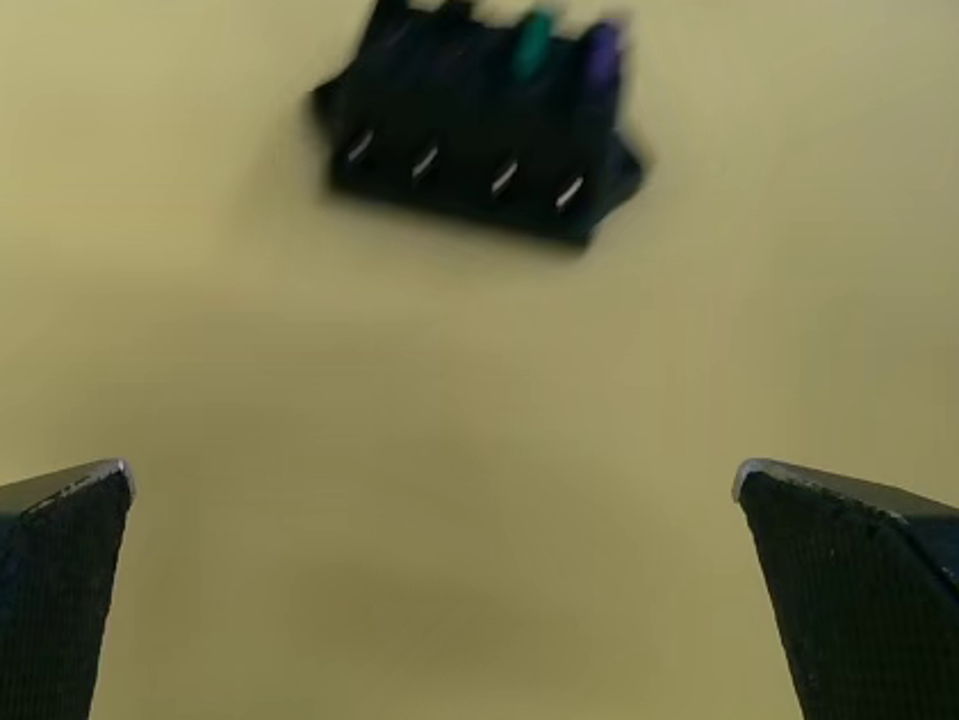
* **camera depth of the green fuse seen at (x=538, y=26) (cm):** 19.2
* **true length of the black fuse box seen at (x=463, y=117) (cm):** 7.0
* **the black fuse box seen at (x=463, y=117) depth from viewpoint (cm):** 19.0
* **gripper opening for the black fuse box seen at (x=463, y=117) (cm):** 4.3
